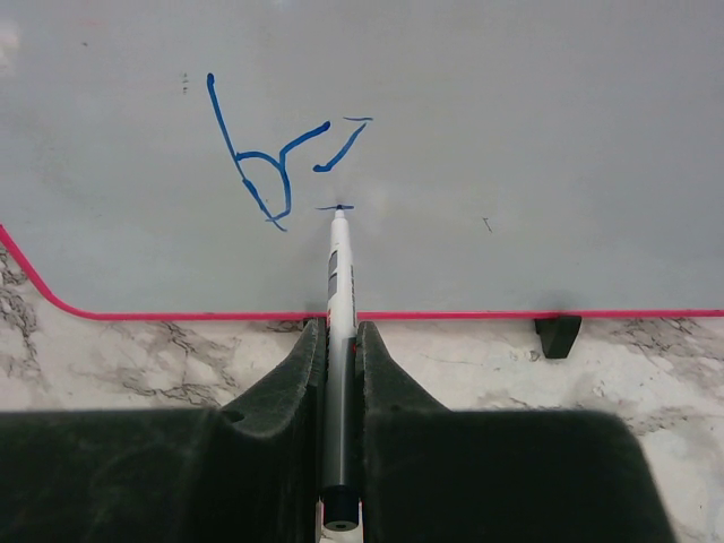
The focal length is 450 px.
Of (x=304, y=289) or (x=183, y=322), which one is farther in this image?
(x=183, y=322)

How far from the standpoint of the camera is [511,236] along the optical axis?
23.1 centimetres

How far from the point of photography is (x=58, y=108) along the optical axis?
6.48 inches

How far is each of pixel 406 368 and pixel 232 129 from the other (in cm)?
16.4

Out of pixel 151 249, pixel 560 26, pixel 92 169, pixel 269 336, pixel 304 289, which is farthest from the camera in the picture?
pixel 269 336

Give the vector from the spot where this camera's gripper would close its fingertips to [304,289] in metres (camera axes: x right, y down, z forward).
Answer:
(-0.027, -0.012, 0.092)

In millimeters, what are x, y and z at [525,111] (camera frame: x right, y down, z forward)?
(66, -68, 182)

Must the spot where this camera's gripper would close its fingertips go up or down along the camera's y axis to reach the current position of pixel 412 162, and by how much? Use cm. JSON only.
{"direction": "up", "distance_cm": 6.9}

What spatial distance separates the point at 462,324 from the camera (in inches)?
10.91

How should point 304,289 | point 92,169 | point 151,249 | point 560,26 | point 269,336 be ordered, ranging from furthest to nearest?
point 269,336 > point 304,289 > point 151,249 > point 92,169 > point 560,26

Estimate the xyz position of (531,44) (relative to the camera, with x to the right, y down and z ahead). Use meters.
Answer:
(0.062, -0.086, 0.164)

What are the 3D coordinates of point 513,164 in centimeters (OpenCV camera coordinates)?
(6.7, -5.0, 20.0)

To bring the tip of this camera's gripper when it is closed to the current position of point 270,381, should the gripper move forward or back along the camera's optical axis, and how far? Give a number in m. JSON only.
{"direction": "back", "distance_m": 0.051}

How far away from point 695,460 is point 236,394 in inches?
10.34

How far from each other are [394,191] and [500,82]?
0.06 metres

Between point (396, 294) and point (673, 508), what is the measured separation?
0.19 m

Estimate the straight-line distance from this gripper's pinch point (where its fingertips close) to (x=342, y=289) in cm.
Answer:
1.7

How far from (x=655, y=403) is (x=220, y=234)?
0.861 ft

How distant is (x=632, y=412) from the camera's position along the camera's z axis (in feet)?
0.84

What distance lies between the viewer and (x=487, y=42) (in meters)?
0.16

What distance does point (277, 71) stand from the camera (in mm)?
162

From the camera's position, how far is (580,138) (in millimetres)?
194

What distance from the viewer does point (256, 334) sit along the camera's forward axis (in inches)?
10.74

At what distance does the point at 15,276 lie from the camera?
0.939ft

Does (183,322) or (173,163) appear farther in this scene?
(183,322)

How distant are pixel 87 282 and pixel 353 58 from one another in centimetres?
17.2

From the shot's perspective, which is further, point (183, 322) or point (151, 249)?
point (183, 322)
